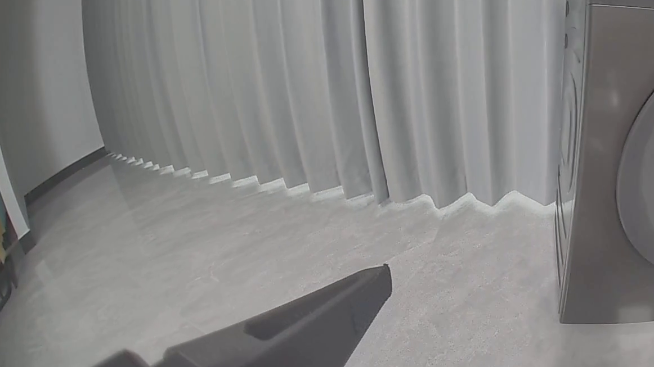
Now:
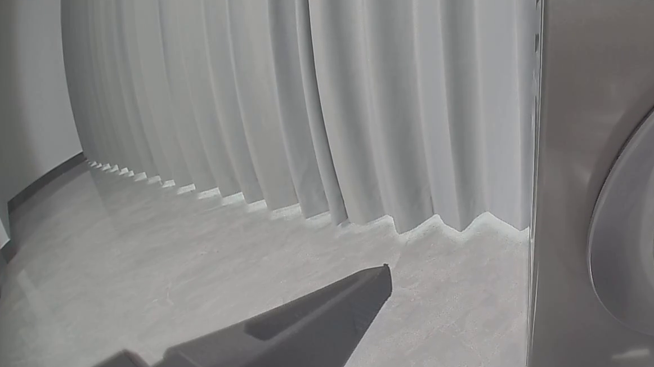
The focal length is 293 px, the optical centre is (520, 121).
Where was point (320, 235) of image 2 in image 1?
[362, 214]
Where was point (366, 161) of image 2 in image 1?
[408, 145]
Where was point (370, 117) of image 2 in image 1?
[415, 105]
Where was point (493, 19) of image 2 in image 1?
[526, 21]
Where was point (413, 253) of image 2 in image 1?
[450, 227]
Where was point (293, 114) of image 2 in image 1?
[342, 103]
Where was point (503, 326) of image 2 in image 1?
[536, 283]
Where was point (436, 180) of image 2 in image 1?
[472, 162]
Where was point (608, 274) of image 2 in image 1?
[631, 209]
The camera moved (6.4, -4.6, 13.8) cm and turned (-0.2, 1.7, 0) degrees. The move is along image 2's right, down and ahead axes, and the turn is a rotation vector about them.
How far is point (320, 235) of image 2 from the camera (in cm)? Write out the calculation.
Same point in image 1: (362, 214)
Lens distortion: too large to triangulate
Estimated depth ≈ 88.0 cm
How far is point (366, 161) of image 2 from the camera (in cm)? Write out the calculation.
Same point in image 1: (408, 145)
Lens distortion: too large to triangulate
Estimated depth ≈ 91.1 cm
